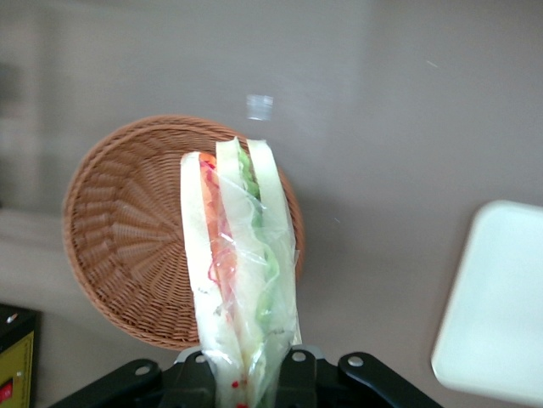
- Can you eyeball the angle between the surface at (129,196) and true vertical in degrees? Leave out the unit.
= 86
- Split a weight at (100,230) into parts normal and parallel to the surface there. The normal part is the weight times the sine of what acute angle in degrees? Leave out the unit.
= 31
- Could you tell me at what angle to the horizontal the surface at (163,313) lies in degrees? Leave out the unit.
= 63
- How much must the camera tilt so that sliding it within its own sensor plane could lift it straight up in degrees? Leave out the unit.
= 80
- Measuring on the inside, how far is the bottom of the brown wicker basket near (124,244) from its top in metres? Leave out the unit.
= 0.050
